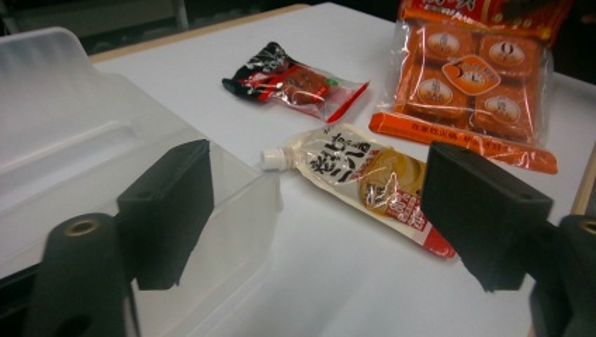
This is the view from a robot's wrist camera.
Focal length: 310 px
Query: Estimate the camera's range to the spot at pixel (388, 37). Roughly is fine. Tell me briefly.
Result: 52 cm from the camera.
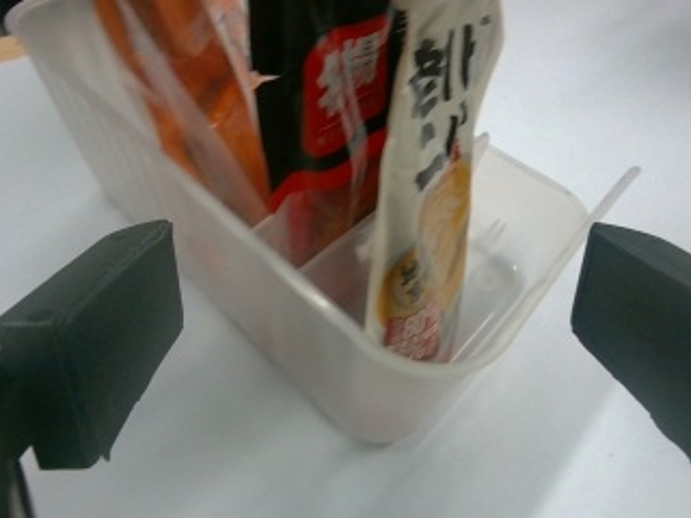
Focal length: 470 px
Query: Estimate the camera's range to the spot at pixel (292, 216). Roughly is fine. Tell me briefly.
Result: 15 cm from the camera.
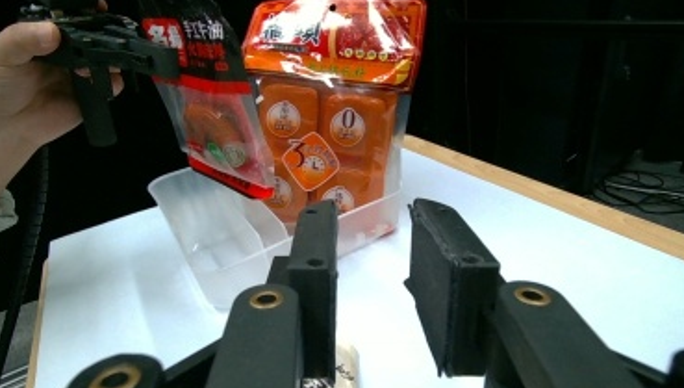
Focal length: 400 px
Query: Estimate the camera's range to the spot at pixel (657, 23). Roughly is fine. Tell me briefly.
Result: 93 cm from the camera.
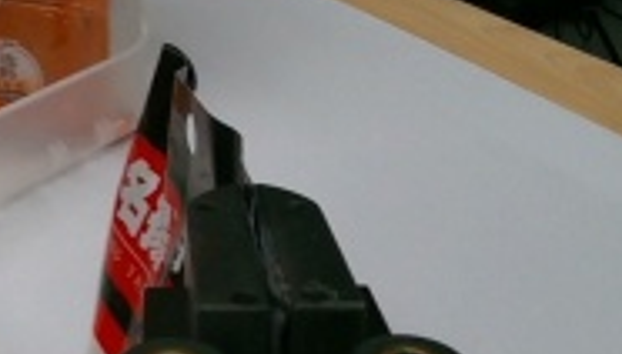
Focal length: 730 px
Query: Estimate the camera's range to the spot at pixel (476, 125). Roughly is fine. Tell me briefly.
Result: 36 cm from the camera.
